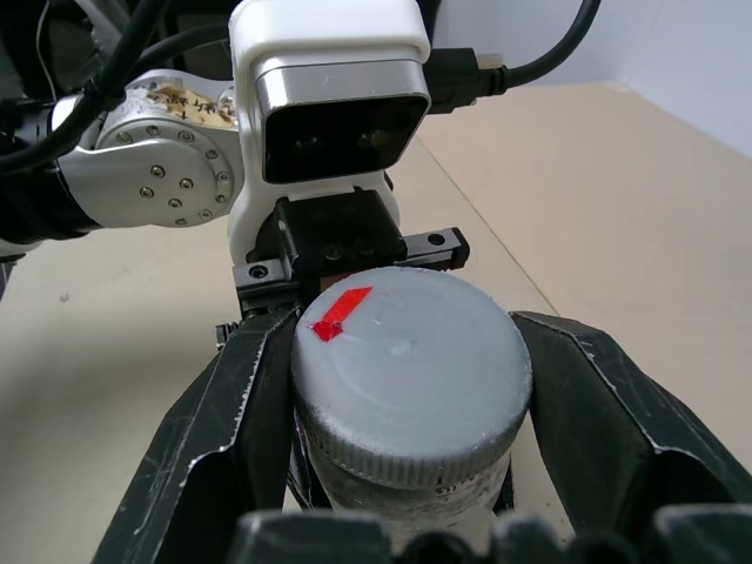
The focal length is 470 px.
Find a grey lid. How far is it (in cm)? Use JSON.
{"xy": [414, 398], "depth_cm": 8.2}
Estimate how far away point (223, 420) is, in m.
0.062
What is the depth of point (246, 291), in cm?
13.9
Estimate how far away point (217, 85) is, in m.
0.199
